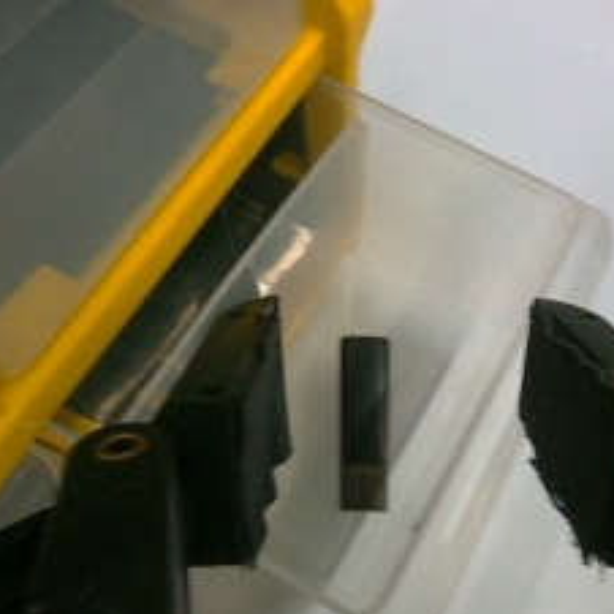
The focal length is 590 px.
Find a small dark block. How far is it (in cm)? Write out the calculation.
Pixel: (365, 419)
Edges: (365, 338), (365, 509)
Apparent span = 509 − 338 = 171 px
Actual span ≈ 5.8 cm
Depth = focal length × actual span ÷ apparent span = 590 × 5.8 ÷ 171 = 20.0 cm
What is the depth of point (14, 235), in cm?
12.8
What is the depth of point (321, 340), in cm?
24.8
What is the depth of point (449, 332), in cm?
25.1
